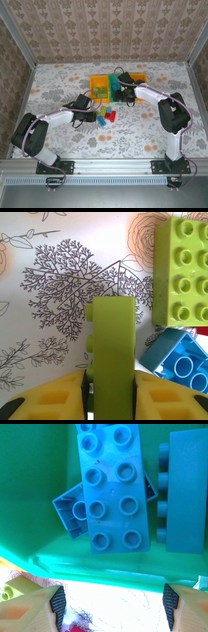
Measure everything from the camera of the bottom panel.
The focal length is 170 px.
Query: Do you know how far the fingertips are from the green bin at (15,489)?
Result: Something like 0.076 m.
